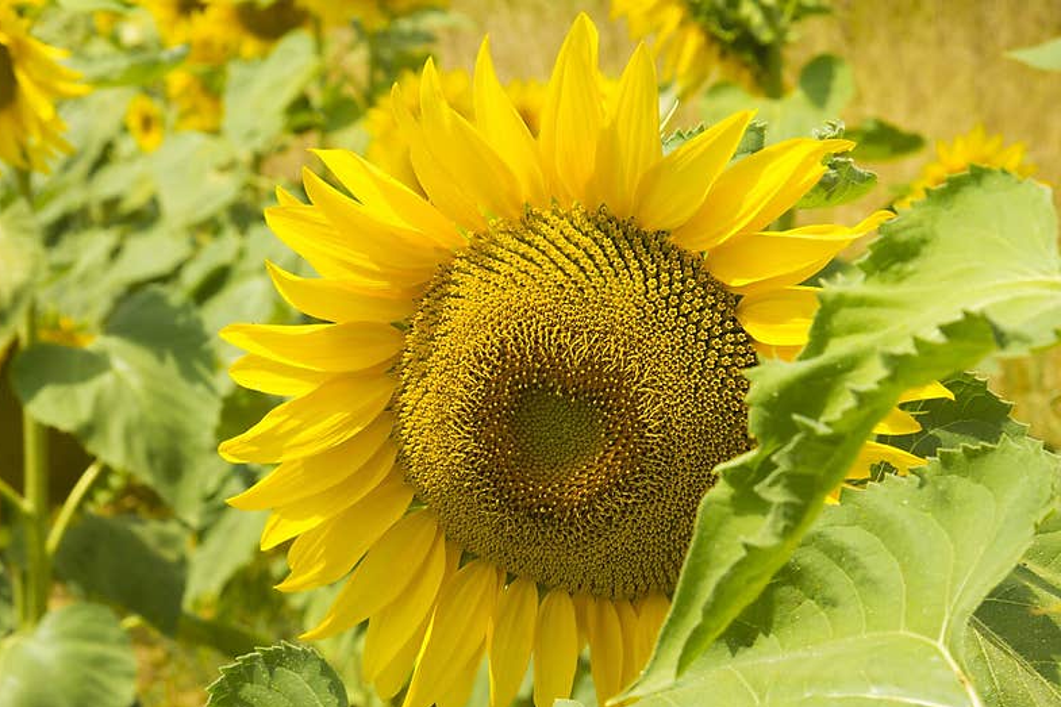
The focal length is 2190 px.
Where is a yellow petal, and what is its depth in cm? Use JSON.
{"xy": [572, 114], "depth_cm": 86.5}
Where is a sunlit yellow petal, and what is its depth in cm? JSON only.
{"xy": [312, 421], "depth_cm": 91.2}
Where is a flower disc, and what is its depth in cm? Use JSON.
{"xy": [572, 400], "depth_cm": 91.1}
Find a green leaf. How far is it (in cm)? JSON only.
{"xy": [19, 706], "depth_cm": 147.4}
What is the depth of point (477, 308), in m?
0.904
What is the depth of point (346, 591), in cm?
92.2
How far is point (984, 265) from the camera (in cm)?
63.3
